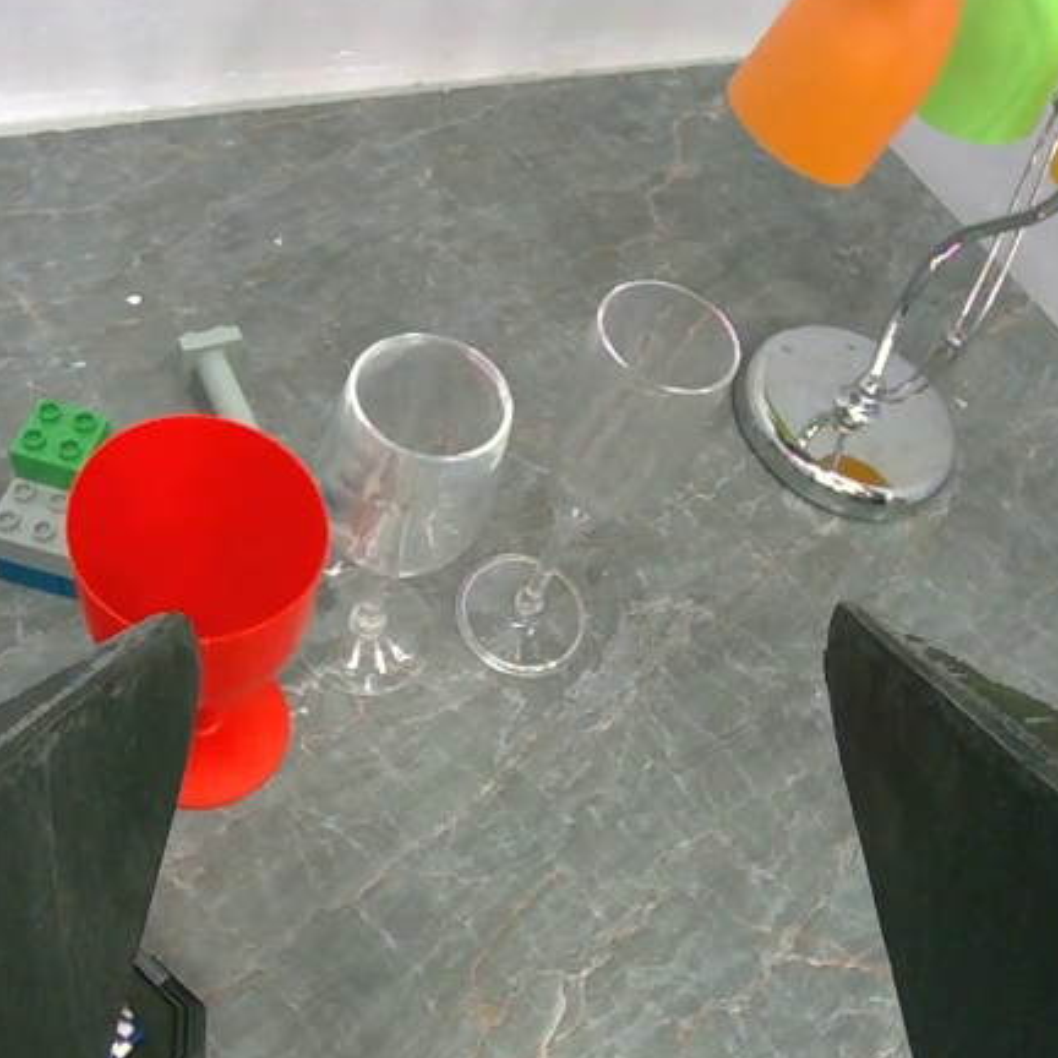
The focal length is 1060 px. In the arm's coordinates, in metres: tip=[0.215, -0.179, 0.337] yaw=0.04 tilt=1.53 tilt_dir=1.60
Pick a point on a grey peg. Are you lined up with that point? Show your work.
Grey peg: pixel (209, 351)
Spot straight below the gripper: (319, 1048)
Offset right in the image ≈ -0.096 m
Offset up in the image ≈ 0.317 m
Image right, in the arm's axes = (cos(yaw), sin(yaw)) = (cos(0.04), sin(0.04)) = (0.999, 0.040)
Image up, in the arm's axes = (-sin(yaw), cos(yaw)) = (-0.040, 0.999)
Move = offset right · image right + offset up · image up = -0.096 · (0.999, 0.040) + 0.317 · (-0.040, 0.999) = (-0.109, 0.313) m
Goal = tip + move = (0.215, -0.179) + (-0.109, 0.313) = (0.106, 0.134) m
Length of the move = √((-0.109)² + 0.313²) = 0.331 m
Lined up (within 0.02 m)? 0.331 ≥ 0.02, so no
